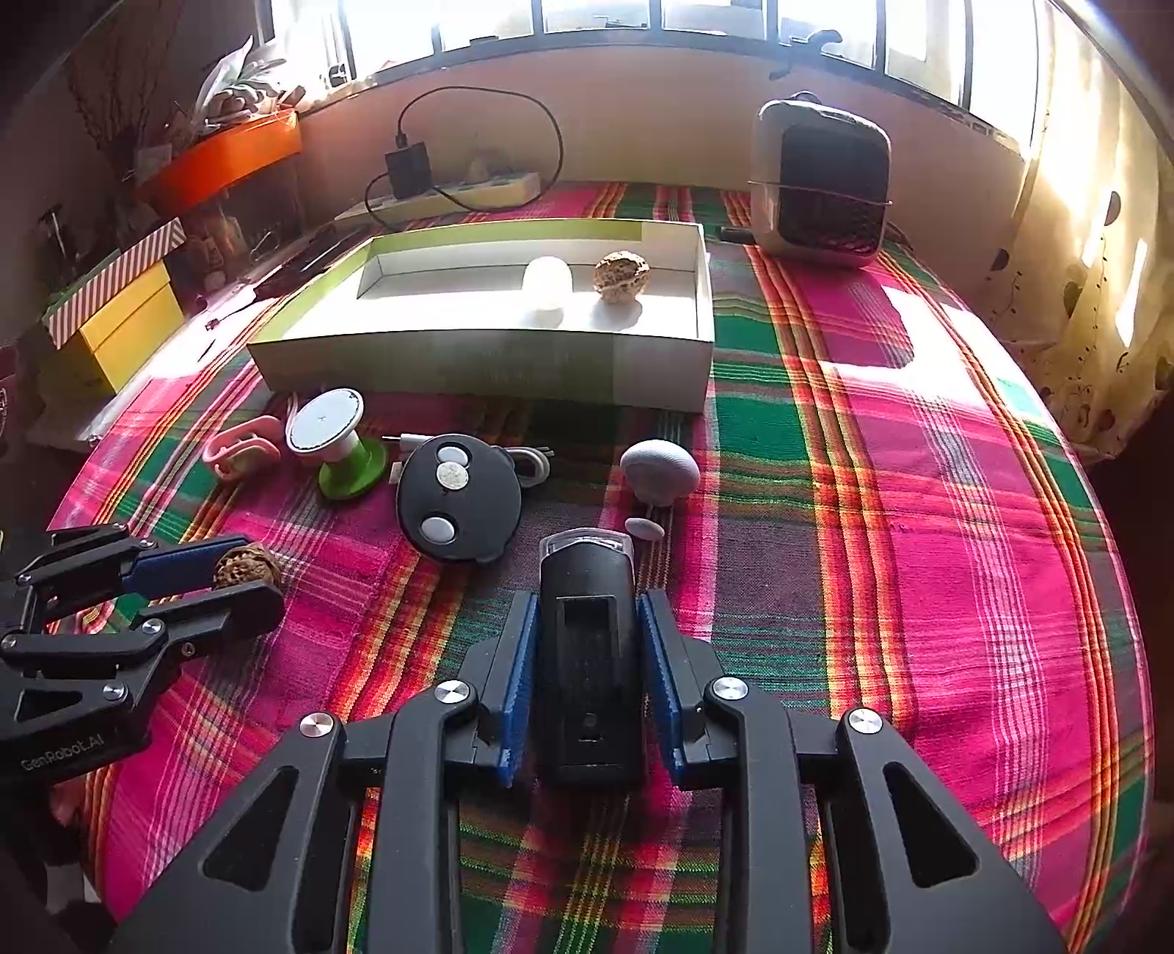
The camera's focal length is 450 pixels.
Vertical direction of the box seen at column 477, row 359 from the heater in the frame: down
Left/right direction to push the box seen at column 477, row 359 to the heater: right.
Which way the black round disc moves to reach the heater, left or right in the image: right.
